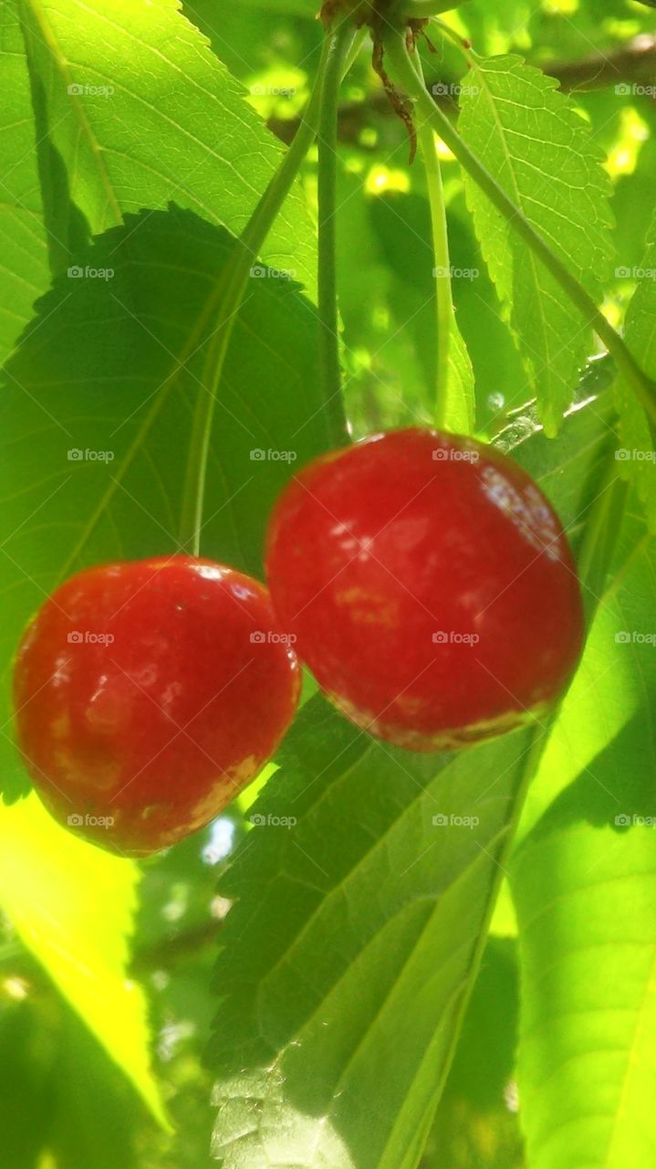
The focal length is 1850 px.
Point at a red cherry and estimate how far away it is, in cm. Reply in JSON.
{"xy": [426, 588], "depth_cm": 12.2}
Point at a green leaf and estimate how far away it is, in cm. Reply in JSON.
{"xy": [550, 204], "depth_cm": 14.6}
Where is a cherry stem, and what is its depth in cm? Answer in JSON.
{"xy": [233, 303], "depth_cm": 15.0}
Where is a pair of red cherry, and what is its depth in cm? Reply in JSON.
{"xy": [346, 597], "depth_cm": 12.4}
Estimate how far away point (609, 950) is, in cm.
16.3
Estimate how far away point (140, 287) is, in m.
0.153
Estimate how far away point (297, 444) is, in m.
0.152
